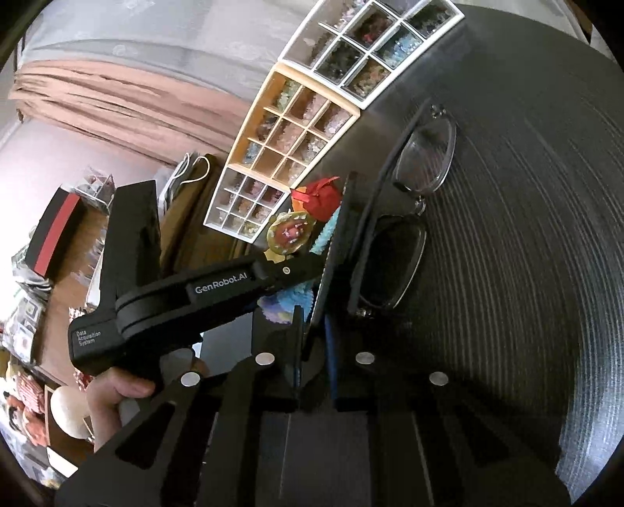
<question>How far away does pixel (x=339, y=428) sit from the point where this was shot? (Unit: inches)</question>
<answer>4.4</answer>
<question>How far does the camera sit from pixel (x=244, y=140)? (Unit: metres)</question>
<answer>0.301</answer>
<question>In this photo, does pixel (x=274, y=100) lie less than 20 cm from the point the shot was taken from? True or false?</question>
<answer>False</answer>
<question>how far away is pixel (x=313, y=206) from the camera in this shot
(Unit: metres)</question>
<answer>0.197</answer>
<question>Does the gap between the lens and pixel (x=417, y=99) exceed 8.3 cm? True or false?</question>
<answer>True</answer>
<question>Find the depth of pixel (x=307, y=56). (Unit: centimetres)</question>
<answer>19.5</answer>
